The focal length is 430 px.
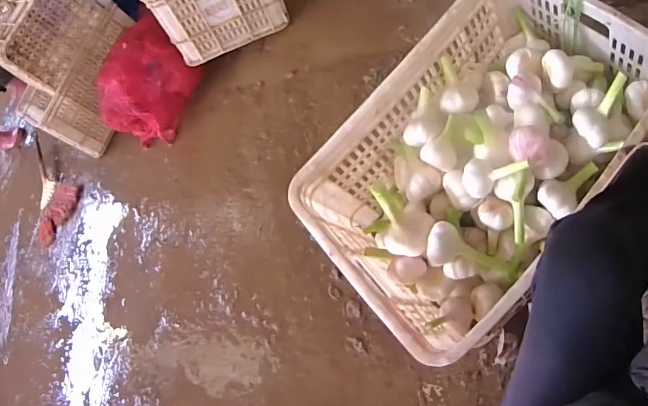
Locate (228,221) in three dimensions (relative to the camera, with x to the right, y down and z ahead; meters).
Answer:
(-0.227, 0.049, 1.025)

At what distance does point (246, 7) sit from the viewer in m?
1.047

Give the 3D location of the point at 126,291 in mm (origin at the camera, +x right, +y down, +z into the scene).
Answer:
(-548, 269, 1121)

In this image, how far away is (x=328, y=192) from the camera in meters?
0.696

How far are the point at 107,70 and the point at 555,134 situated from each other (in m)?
1.210

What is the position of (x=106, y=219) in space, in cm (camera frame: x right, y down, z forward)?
(-67.6, 7.5, 123.8)

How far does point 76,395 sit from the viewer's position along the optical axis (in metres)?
1.075

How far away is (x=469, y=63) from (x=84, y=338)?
125.4 cm

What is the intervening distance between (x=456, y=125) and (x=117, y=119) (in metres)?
1.014

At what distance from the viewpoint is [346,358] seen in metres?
0.797

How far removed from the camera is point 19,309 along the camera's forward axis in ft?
4.471

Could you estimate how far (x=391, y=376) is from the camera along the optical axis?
0.746m

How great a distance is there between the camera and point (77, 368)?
3.637 feet

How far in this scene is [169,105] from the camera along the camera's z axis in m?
1.233

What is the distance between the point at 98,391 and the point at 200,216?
0.613 meters

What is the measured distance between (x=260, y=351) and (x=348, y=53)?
2.404 feet

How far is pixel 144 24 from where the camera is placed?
1.159 metres
